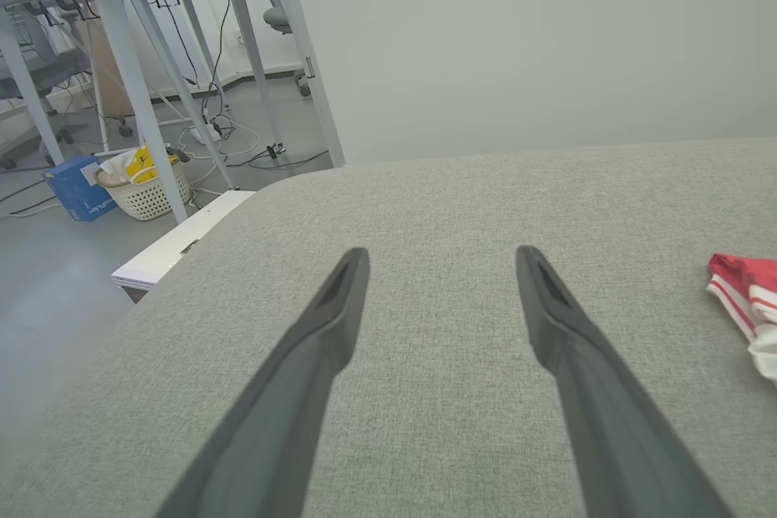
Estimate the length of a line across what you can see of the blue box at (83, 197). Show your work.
Physical size ≈ 22.8 cm
Edges: (67, 161), (93, 219)
Apparent size = √((93 - 67)² + (219 - 161)²) = 64 px
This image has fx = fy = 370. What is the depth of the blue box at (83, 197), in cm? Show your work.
Depth = focal length · physical size / apparent size = 370 · 22.8 / 64 = 131.8 cm
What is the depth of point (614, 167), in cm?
37.4
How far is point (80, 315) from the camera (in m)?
0.987
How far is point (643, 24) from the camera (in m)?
0.531
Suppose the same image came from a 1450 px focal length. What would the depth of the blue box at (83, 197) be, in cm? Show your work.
Depth = focal length · physical size / apparent size = 1450 · 22.8 / 64 = 516.6 cm
